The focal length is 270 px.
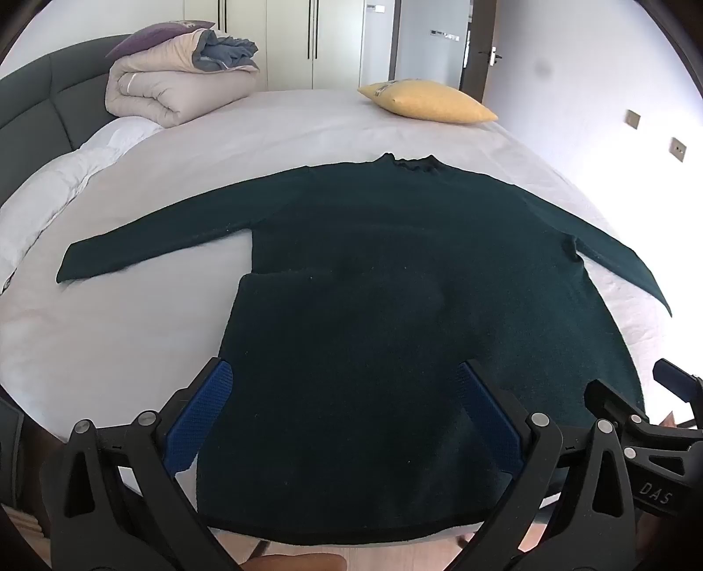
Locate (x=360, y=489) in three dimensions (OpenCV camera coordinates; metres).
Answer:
(0.012, 0.142, 0.157)

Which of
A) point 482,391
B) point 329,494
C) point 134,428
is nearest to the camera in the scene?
point 134,428

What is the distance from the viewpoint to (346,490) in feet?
0.512

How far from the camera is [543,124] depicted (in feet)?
4.228

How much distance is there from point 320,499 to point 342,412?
7.3 centimetres

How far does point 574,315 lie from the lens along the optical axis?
0.870 feet

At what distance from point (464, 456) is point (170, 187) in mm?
680

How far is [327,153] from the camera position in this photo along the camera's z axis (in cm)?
59.2

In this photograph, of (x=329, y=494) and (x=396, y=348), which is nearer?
(x=329, y=494)

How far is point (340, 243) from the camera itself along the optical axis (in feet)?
1.161

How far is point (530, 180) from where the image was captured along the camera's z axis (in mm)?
577

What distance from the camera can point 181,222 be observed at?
1.251ft

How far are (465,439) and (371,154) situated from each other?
2.002 ft

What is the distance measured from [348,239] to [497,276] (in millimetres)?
203

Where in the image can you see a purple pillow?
(154, 37)

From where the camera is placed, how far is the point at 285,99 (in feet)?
3.810

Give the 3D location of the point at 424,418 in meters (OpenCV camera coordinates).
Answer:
(0.065, 0.103, 0.195)

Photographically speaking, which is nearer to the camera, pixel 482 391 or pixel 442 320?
pixel 482 391
